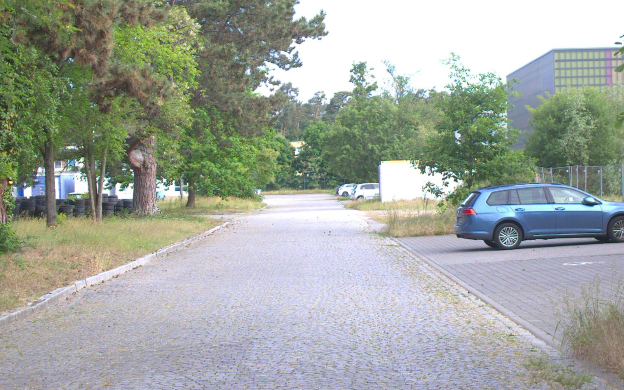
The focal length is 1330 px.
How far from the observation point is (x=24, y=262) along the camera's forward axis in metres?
23.7

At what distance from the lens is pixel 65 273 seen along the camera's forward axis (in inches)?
861

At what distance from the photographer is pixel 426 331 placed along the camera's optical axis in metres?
14.4

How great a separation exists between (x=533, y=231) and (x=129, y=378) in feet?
67.7

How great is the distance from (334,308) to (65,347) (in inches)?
170

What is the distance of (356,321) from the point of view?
603 inches

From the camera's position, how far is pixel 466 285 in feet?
71.8

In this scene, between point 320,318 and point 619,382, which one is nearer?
point 619,382

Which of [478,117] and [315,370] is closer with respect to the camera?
[315,370]

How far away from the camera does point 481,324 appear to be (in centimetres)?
1535

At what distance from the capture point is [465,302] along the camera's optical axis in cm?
1827

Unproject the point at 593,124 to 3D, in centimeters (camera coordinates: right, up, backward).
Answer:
(1613, 399, -7639)

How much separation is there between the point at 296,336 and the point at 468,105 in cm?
2885

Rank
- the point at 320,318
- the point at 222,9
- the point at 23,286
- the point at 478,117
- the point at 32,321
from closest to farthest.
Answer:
the point at 320,318
the point at 32,321
the point at 23,286
the point at 478,117
the point at 222,9

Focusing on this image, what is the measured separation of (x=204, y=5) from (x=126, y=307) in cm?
3199

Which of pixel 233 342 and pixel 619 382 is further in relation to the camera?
pixel 233 342

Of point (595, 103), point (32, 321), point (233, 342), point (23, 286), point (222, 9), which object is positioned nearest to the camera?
point (233, 342)

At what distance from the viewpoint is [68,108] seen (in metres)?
38.6

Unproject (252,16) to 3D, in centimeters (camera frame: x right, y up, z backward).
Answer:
(-204, 605, -4542)

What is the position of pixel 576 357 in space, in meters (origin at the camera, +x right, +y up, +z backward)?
(2.32, -1.42, -11.67)

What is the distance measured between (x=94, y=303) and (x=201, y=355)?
7.55m

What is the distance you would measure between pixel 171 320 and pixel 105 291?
216 inches

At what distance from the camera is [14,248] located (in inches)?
964
